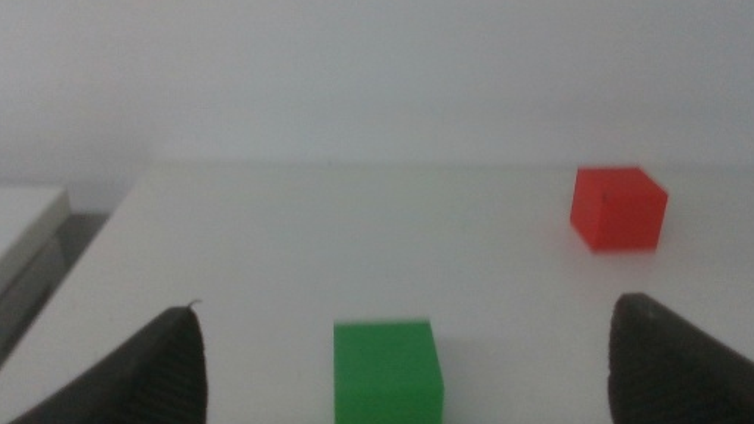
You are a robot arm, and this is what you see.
Q: How far would the fingers have to move in a straight line to touch the green cube in centimeters?
A: roughly 19.7 cm
